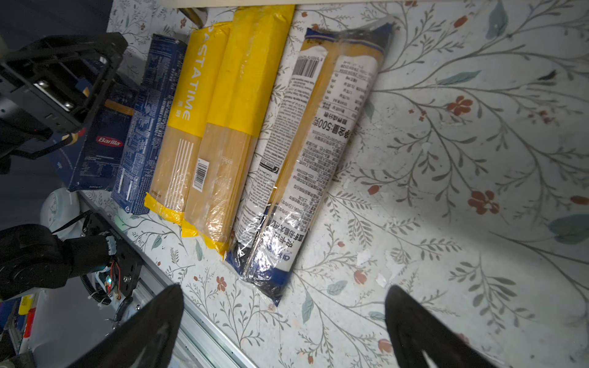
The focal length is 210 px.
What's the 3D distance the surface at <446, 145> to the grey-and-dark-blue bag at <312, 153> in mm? 115 millimetres
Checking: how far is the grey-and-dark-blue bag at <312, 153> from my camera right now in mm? 206 millimetres
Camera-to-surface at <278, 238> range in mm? 216 millimetres
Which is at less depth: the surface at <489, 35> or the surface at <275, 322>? the surface at <489, 35>
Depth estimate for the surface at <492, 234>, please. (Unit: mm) 159 millimetres
